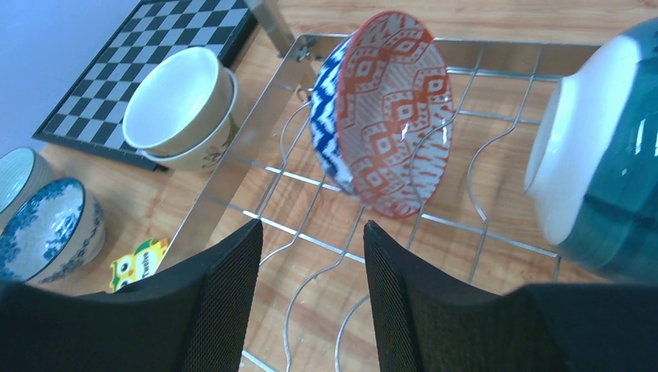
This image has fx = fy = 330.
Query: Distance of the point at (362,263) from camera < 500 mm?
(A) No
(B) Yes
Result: (B)
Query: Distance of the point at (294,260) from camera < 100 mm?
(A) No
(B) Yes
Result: (A)
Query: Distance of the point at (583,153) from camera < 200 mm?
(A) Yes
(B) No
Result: (A)
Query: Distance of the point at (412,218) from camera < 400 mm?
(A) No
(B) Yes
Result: (B)
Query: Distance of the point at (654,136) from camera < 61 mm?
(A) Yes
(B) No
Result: (B)
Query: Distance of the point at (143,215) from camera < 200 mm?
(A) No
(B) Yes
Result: (A)
